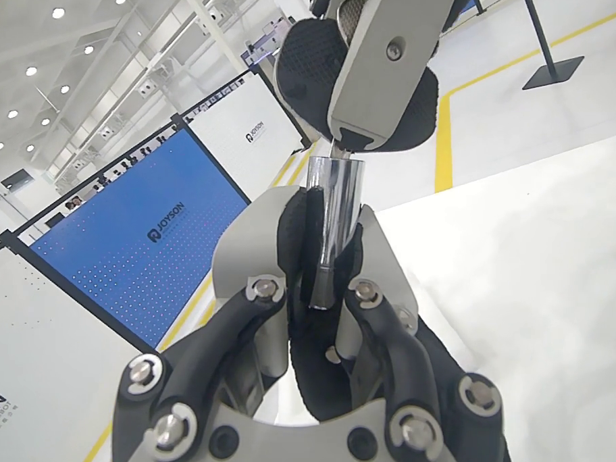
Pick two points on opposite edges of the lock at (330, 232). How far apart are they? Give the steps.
Actual size ≈ 4.7 cm
Edges: (324, 309), (336, 158)
Size in the image = √((336 - 324)² + (309 - 158)²) = 151 px
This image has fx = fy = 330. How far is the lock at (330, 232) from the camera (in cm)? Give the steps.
Depth = focal length · actual size / size in the image = 330 · 4.7 / 151 = 10.3 cm
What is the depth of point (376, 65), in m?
0.090
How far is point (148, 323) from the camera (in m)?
2.097
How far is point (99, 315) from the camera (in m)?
1.878
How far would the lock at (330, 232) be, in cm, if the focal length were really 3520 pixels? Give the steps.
Depth = focal length · actual size / size in the image = 3520 · 4.7 / 151 = 109.6 cm
